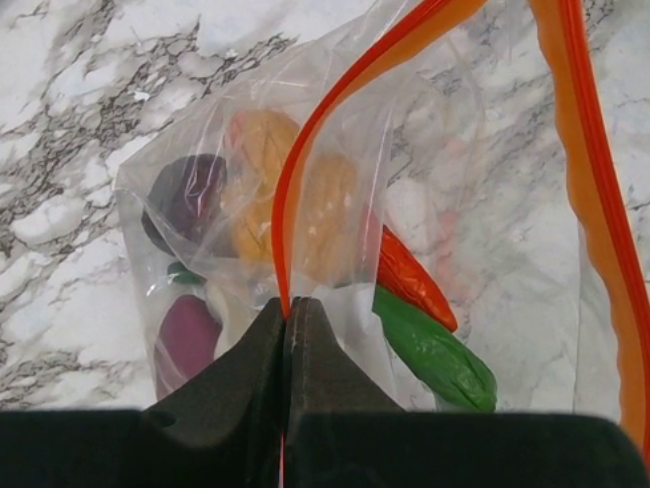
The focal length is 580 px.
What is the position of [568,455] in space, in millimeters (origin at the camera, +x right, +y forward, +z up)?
(14, 33, -12)

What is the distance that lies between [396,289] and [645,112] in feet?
0.577

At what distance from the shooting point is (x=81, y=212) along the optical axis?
11.92 inches

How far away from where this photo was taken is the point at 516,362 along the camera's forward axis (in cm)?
28.0

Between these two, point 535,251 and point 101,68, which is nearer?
point 535,251

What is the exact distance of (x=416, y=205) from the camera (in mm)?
300

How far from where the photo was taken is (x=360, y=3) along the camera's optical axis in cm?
32.7

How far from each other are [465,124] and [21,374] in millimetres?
262

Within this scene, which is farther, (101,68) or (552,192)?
(101,68)

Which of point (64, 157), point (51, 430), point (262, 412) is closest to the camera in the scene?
point (51, 430)

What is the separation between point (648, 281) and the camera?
28.8 centimetres

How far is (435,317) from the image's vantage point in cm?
24.9

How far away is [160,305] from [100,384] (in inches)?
1.89

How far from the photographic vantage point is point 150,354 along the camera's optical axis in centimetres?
28.4

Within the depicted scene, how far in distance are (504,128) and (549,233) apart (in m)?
0.061

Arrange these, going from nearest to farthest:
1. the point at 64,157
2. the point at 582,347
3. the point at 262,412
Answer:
the point at 262,412, the point at 582,347, the point at 64,157

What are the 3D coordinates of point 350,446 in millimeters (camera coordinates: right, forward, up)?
(1, 33, -11)

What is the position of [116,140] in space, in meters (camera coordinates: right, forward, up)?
(-0.114, 0.312, 0.057)

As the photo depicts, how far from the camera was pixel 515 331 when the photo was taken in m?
0.284

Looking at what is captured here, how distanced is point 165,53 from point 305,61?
8.0cm

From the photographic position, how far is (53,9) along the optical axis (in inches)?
13.06

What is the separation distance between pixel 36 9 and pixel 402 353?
0.287m

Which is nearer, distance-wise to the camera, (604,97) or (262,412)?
(262,412)
